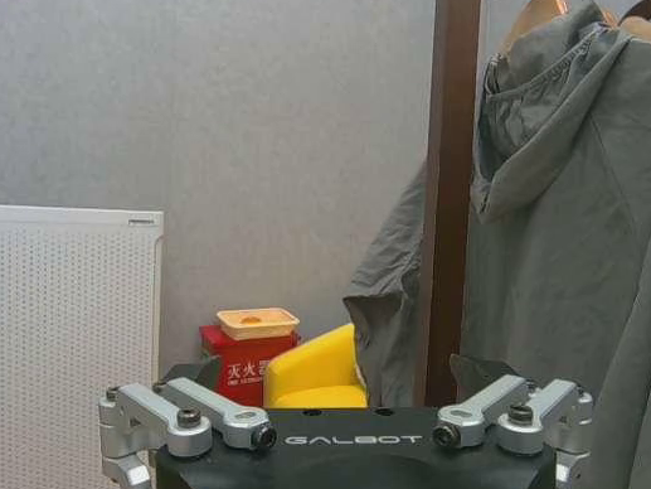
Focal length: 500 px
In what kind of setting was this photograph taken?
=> The photograph was taken indoors, in front of a plain grey wall.
what is distance of the red box seen at (241, 369) to the camera
No need to be exact. Reply in plain English.
=> Close to 182 centimeters.
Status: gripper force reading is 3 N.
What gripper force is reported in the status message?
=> The reported gripper force is 3 N.
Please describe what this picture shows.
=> The picture shows a black and silver gripper in the foreground, with grey garments hanging on the right, a white perforated panel on the left, and a yellow seat beside a red box with a shallow container on top.
which one closer to camera, the yellow seat seen at (316, 374) or the point at (398, 149)? Reply in plain English.
=> The nearer one is the yellow seat seen at (316, 374).
Depth to the point at (236, 149), please. No need to be exact. Reply in plain English.
=> 193 centimeters.
